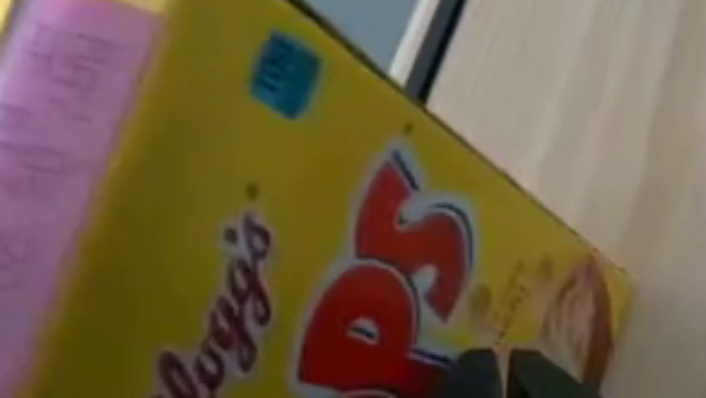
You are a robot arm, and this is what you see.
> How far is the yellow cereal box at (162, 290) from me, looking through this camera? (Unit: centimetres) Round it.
about 7 cm
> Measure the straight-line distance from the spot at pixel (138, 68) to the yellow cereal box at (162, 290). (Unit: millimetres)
about 19 mm
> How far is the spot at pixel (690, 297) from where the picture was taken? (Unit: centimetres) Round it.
about 15 cm
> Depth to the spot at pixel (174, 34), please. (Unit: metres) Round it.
about 0.07 m
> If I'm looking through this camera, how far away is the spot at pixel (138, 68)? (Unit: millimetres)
about 64 mm
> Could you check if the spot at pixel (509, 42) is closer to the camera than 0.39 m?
yep
